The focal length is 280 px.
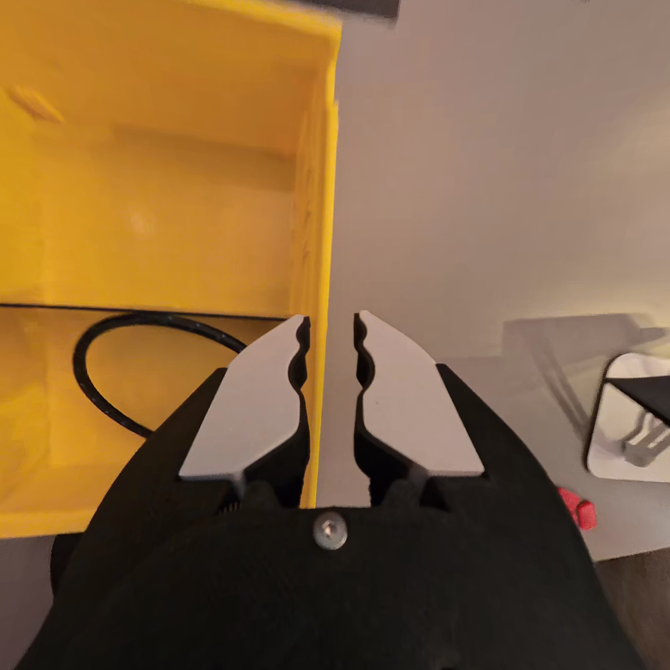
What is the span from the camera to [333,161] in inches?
5.42

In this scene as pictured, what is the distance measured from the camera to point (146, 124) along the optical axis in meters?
0.202

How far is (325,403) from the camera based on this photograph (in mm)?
262

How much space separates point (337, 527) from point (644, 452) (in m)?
0.496

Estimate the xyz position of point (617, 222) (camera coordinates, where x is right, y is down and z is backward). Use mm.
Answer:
(335, -133, -333)

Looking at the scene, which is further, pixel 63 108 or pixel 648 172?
pixel 648 172

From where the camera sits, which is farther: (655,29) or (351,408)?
(655,29)

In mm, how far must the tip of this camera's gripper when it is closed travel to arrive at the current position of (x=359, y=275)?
122

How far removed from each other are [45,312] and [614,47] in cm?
60.7

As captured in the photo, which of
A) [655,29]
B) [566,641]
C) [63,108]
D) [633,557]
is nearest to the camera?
[566,641]

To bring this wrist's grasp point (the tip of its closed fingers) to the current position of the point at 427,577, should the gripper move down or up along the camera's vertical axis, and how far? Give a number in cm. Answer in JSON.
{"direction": "down", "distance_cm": 4.5}

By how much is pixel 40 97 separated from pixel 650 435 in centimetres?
64.9

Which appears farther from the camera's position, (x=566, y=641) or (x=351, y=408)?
(x=351, y=408)

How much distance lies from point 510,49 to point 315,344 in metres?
0.336

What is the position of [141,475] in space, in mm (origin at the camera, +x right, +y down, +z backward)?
(-43, 31, -63)

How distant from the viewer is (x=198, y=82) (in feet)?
0.541

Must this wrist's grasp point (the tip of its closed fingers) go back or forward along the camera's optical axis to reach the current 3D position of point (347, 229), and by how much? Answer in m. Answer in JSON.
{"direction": "forward", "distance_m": 0.103}

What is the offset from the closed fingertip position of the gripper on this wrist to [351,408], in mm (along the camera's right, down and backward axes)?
(17, 77, -122)

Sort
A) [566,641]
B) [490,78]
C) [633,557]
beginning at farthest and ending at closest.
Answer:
[633,557], [490,78], [566,641]

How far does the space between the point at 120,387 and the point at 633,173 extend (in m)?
0.582

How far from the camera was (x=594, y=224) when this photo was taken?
0.324m

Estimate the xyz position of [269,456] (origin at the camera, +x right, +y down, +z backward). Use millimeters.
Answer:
(-16, 29, -67)

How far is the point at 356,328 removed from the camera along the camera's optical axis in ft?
0.400

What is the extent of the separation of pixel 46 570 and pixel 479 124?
0.538 meters

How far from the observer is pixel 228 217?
0.227 m

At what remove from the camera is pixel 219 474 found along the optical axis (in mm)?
63

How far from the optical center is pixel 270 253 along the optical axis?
0.237 metres
